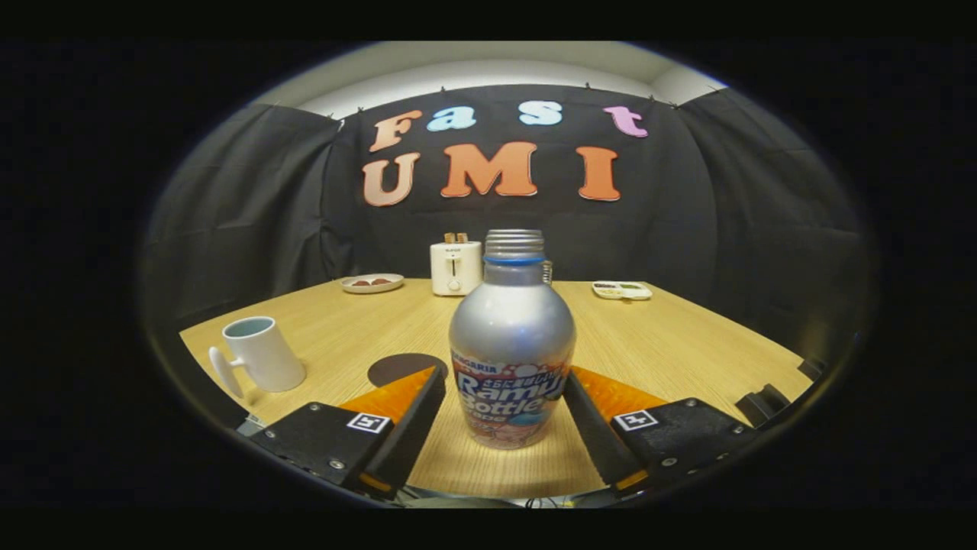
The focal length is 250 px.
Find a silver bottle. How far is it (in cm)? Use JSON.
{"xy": [511, 344], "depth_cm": 10.2}
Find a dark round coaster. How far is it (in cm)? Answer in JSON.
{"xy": [401, 367], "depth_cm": 27.3}
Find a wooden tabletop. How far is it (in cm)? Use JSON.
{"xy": [672, 336], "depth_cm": 33.8}
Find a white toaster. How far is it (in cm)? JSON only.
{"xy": [456, 267], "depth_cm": 66.8}
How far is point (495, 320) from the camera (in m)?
0.106
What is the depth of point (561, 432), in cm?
16.3
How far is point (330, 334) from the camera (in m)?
0.350
